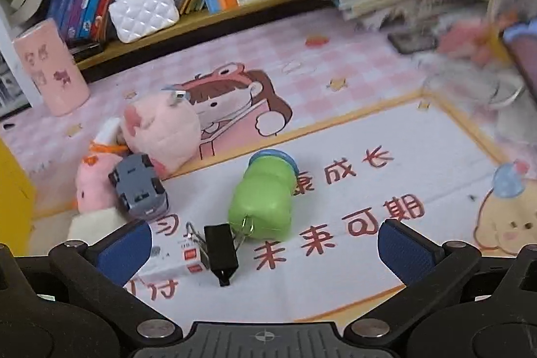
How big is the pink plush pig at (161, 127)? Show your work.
Actual size ≈ 7.8 cm
Endpoints: (144, 96), (181, 165)
Size in pixels = √((181 − 144)² + (165 − 96)²) = 78 px
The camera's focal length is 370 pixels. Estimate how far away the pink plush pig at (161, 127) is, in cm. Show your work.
Depth = focal length × actual size ÷ size in pixels = 370 × 7.8 ÷ 78 = 37.0 cm
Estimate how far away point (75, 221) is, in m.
0.303
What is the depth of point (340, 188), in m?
0.300
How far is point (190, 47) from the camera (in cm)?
68.5
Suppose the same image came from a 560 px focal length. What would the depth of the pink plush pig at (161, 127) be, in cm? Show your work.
Depth = focal length × actual size ÷ size in pixels = 560 × 7.8 ÷ 78 = 56.0 cm
